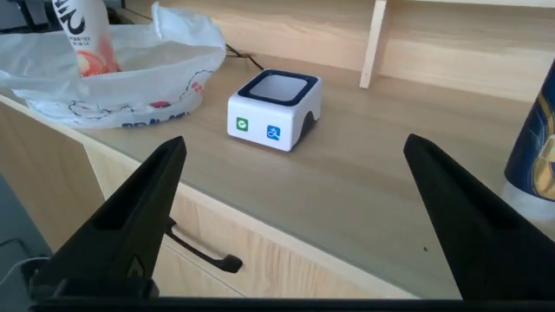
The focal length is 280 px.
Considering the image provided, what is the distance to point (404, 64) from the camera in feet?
1.85

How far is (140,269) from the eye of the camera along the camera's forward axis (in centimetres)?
7.8

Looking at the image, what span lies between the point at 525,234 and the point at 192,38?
18.00 inches

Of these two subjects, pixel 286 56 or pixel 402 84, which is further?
pixel 286 56

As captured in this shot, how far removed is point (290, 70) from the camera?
2.087 ft

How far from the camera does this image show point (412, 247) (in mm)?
233

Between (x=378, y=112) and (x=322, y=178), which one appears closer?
(x=322, y=178)

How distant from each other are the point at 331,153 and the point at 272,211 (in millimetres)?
121

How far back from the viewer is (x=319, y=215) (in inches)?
10.34

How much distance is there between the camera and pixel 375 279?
209 mm

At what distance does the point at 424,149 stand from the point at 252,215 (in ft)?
0.60

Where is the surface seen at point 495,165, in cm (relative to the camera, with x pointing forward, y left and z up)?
(33.1, -25.4, -1.0)

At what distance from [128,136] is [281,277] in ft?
0.88

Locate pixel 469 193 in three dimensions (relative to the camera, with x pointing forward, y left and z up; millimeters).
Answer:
(89, -60, -12)

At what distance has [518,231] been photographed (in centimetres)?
7.4

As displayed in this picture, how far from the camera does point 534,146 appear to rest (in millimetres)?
233

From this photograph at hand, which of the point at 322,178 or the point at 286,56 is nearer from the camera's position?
the point at 322,178

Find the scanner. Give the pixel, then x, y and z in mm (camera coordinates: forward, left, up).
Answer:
(275, 108), at (320, 3, 53)

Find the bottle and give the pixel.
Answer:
[82, 39]

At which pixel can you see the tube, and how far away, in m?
(534,147), 0.233 m
